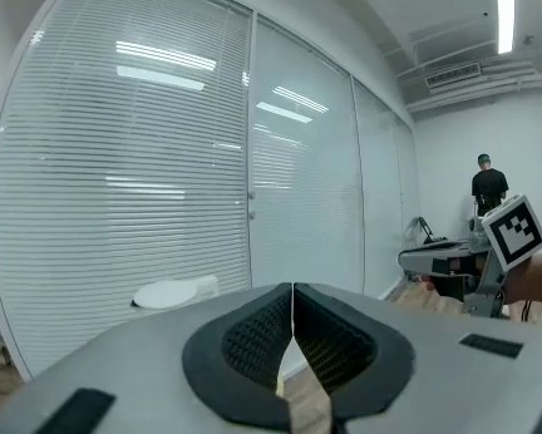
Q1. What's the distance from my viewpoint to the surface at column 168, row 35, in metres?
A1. Maybe 0.631 metres.

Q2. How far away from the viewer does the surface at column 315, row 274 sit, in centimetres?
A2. Depth: 125.4 centimetres.

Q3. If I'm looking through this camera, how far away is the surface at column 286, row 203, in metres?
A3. 1.088 metres or so.

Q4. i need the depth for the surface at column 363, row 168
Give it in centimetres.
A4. About 159.3 centimetres from the camera.

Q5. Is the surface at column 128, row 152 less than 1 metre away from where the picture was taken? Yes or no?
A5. Yes

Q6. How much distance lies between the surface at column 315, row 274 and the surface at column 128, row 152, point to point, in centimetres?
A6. Straight line: 123.7 centimetres.

